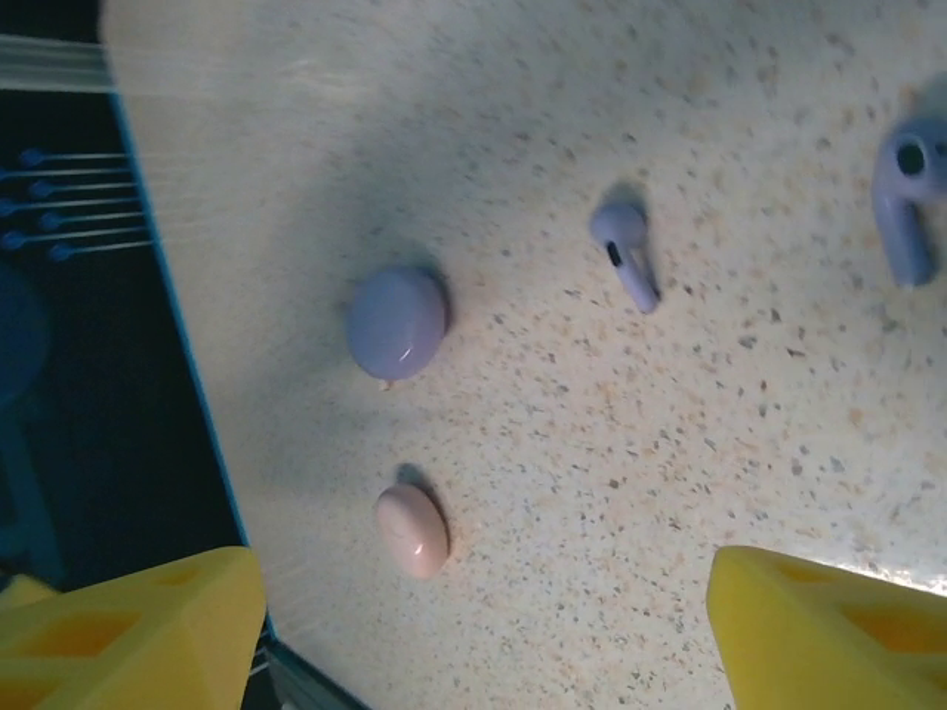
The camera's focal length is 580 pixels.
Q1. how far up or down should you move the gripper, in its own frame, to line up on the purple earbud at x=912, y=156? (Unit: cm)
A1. up 6 centimeters

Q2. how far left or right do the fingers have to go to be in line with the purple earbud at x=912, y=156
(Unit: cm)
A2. right 8 centimeters

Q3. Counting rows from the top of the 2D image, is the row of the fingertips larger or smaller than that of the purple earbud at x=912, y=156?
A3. larger

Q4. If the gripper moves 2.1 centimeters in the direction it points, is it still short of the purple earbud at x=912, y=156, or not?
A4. yes

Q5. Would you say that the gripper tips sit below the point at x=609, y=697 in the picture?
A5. no

